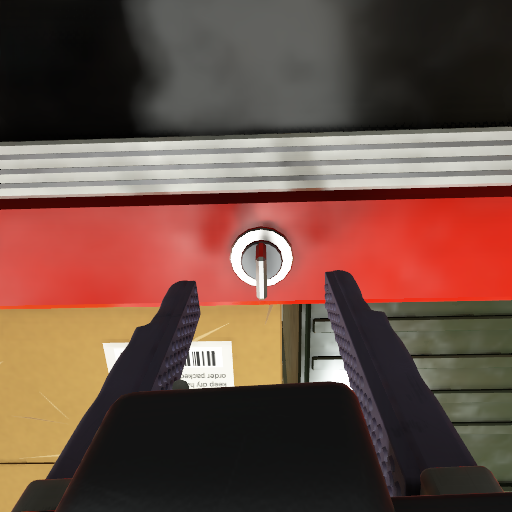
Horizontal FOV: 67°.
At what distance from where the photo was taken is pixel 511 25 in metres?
0.165

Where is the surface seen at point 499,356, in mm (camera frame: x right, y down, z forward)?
(219, 90, 347)

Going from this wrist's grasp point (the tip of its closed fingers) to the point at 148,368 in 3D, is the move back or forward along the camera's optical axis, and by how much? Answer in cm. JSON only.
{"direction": "back", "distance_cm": 5.9}

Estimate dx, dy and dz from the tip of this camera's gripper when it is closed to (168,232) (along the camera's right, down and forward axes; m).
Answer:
(-0.048, -0.028, 0.034)

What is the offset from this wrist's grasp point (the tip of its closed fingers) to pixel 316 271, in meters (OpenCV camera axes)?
(0.030, -0.008, 0.041)

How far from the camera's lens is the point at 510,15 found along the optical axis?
0.536ft

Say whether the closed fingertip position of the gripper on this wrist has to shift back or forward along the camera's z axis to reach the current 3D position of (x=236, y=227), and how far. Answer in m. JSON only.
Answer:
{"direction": "forward", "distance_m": 0.033}

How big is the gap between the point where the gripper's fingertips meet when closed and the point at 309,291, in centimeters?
5.3

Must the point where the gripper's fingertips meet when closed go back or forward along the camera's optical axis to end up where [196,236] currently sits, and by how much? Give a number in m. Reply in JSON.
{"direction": "forward", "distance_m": 0.035}

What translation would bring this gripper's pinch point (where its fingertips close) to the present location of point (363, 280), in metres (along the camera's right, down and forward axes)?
(0.056, -0.003, 0.042)

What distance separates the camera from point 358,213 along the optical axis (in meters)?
0.197

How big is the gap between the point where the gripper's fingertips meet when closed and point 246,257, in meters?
0.035

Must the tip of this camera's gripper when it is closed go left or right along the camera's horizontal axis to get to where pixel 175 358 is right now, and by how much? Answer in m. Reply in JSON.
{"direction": "left", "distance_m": 0.028}

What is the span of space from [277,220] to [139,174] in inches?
2.82

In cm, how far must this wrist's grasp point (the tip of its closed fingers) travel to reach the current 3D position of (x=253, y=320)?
9.7

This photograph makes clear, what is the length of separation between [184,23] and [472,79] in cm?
13.0

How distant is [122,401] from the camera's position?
48 mm

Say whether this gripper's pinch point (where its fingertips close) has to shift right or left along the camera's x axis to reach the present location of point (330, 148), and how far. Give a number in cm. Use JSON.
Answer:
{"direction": "right", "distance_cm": 2.8}

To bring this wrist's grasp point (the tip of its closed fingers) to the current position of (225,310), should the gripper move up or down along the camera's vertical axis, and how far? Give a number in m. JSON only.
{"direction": "down", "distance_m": 0.020}

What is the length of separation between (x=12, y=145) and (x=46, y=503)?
0.476ft
